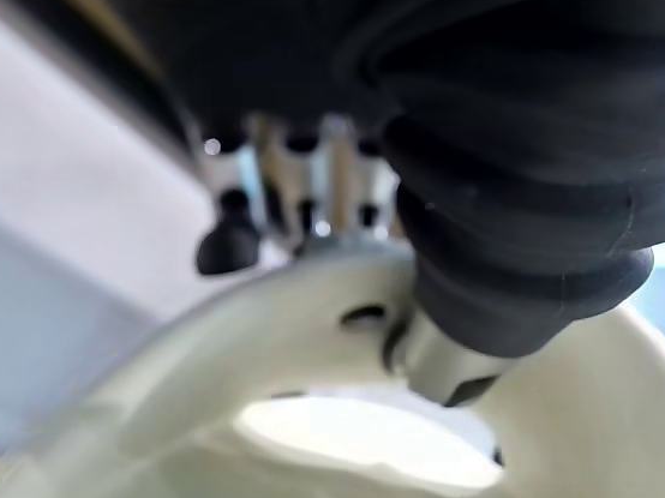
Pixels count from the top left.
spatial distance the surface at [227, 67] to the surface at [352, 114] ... 2.8 centimeters
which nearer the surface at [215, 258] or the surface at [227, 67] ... the surface at [227, 67]
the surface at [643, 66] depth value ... 5.0 centimeters
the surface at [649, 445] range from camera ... 11.8 centimeters
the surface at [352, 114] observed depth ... 8.9 centimeters
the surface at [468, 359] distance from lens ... 10.8 centimeters
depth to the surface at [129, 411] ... 11.5 centimeters
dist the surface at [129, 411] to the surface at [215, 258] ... 5.8 centimeters
